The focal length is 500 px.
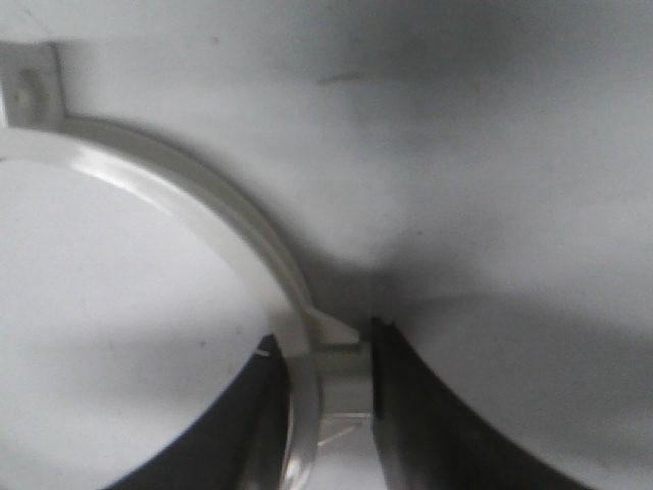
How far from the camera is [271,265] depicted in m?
0.10

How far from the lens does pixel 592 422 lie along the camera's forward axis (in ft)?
0.42

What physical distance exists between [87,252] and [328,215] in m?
0.06

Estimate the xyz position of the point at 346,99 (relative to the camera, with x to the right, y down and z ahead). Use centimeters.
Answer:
(0.5, -2.8, 10.6)

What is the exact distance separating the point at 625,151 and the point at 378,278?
5.9 centimetres

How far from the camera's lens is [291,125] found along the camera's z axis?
0.353ft

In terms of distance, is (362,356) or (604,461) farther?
(604,461)

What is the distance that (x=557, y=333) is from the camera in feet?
0.39

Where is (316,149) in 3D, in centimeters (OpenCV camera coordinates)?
(-0.1, -1.8, 10.9)

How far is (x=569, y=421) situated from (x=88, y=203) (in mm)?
127

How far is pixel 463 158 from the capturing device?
0.11m

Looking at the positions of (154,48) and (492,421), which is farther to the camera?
(492,421)

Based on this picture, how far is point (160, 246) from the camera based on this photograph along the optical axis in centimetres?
11.5

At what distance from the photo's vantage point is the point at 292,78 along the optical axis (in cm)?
10.5

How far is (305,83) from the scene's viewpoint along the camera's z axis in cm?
10.5

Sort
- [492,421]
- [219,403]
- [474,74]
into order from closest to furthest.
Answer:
[219,403] → [474,74] → [492,421]

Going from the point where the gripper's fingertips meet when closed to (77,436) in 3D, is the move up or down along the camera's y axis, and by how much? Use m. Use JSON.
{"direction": "down", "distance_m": 0.021}

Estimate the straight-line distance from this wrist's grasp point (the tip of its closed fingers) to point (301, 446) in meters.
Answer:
0.02

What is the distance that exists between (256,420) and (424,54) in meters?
0.08

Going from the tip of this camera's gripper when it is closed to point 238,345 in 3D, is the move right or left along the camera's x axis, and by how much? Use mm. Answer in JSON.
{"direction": "left", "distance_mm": 24}

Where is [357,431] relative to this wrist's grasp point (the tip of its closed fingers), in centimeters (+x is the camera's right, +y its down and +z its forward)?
(0.6, 1.9, 1.3)

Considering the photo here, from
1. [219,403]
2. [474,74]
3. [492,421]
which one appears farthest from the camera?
[492,421]

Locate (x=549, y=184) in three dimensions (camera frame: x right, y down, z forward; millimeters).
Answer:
(49, -11, 110)

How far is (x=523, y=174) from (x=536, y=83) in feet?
0.06

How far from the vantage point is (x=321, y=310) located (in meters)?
0.12

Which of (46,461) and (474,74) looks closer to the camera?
(474,74)

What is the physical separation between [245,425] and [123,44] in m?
0.08
